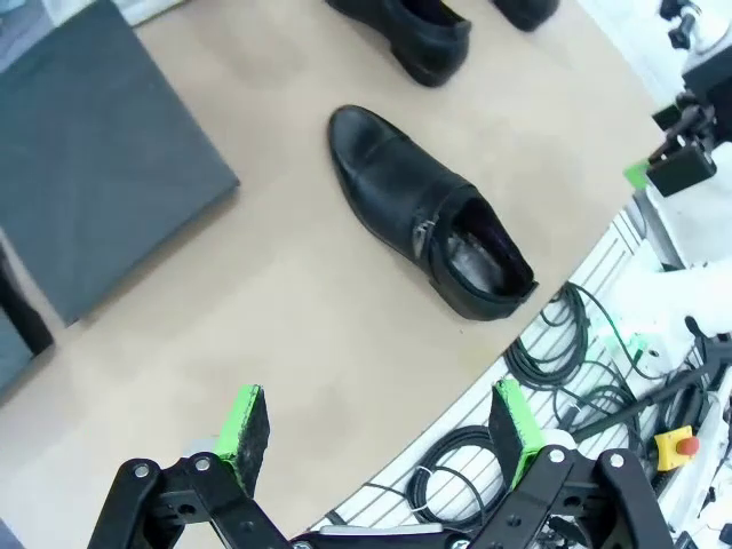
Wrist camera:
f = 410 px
1. quick q: point (220, 138) under 20 centimeters from the cam? True or false?
false
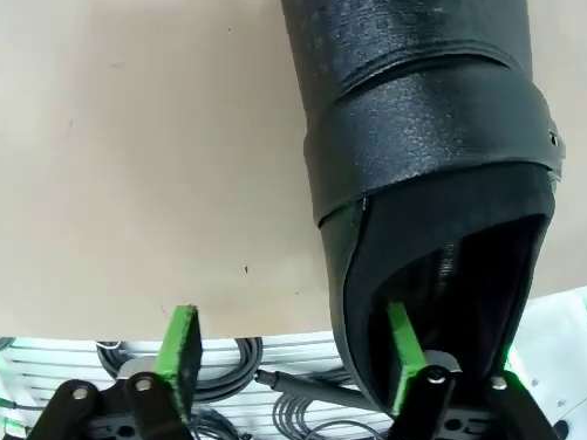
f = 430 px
2. quick q: point (176, 107) under 30 centimeters from the cam? True or false?
true
